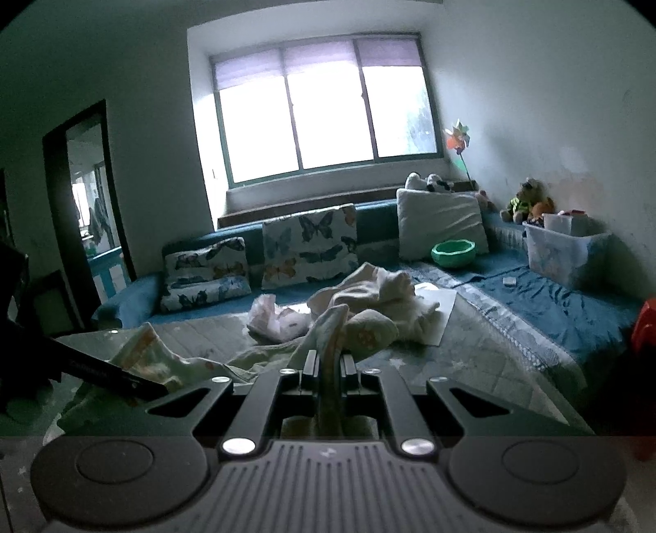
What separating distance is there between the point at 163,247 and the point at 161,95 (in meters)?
1.181

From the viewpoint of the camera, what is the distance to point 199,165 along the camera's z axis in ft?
6.329

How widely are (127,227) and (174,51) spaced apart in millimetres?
1437

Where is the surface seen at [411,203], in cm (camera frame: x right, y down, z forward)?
(54.0, -51.6, 188.7)

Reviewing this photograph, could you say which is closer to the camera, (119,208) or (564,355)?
(564,355)

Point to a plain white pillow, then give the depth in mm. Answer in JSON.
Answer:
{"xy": [441, 224], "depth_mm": 1829}

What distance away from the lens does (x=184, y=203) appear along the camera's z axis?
1995 millimetres

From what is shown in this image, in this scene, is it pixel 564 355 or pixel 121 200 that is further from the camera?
pixel 121 200

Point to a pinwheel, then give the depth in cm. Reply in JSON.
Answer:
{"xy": [457, 142], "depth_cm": 190.7}

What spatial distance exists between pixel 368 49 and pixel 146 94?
204.3 centimetres

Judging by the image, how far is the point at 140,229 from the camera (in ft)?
6.599

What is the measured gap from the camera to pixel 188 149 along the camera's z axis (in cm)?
187.8

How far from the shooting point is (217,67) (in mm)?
2252

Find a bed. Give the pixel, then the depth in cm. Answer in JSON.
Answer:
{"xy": [472, 349], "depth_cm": 40.8}

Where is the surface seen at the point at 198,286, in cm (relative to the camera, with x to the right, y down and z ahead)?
(-81.5, 1.9, 180.2)

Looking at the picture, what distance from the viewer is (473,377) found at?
0.349 m

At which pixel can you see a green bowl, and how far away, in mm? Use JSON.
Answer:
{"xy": [453, 252], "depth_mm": 1687}

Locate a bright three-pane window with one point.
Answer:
(324, 111)

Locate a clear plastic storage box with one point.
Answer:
[562, 254]

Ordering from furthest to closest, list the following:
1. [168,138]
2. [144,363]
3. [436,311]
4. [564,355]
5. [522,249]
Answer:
[168,138], [522,249], [564,355], [436,311], [144,363]

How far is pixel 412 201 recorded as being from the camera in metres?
1.890

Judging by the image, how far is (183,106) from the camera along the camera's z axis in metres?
1.760

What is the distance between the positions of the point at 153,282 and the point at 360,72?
8.324 ft
